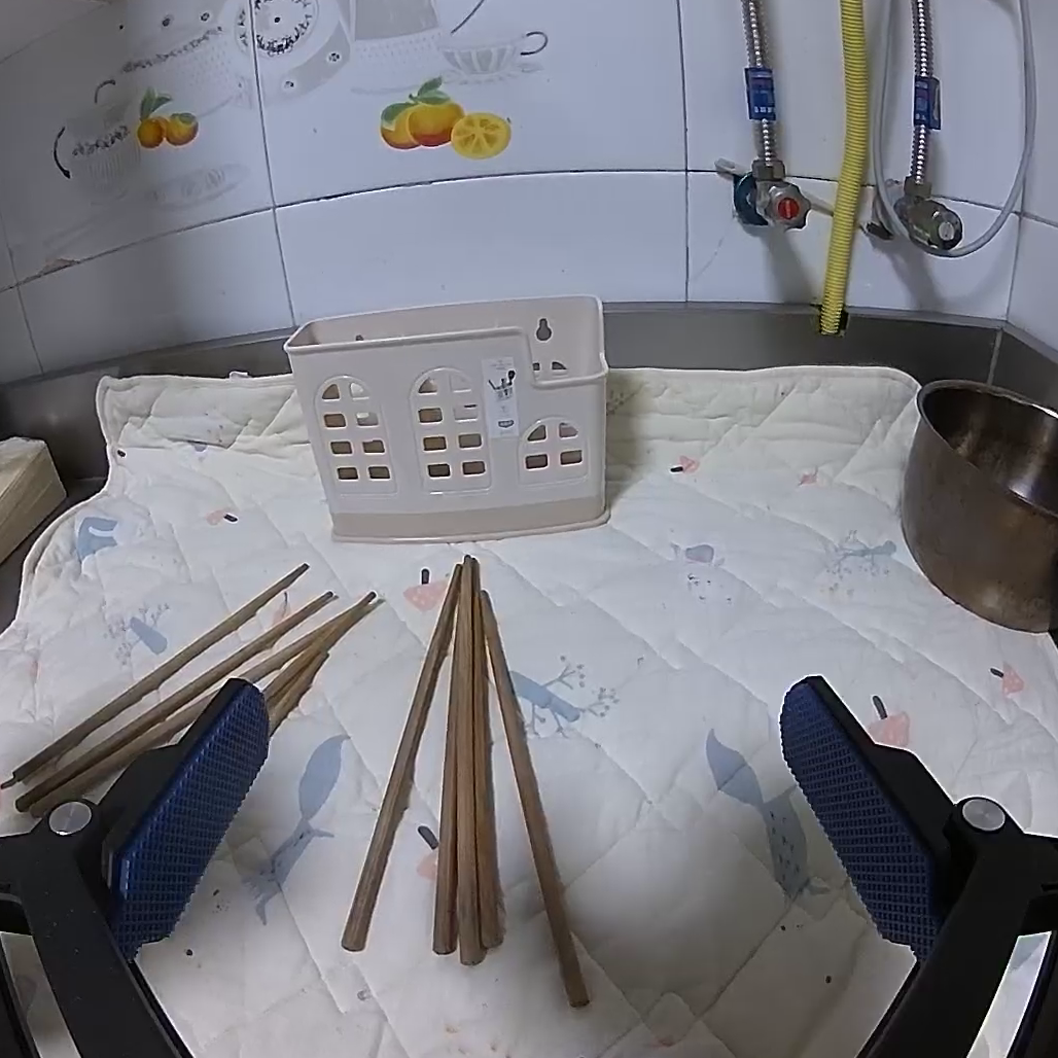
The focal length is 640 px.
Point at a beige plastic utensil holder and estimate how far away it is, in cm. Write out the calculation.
Position in the image: (455, 420)
Edge pixels: (309, 434), (604, 411)
Size in pixels = √((604 - 309)² + (434 - 411)²) = 296 px
Physical size ≈ 18.8 cm
Distance = focal length × physical size / size in pixels = 640 × 18.8 / 296 = 40.6 cm
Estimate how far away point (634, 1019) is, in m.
0.168
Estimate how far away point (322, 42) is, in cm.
37.9
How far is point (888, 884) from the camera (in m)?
0.064
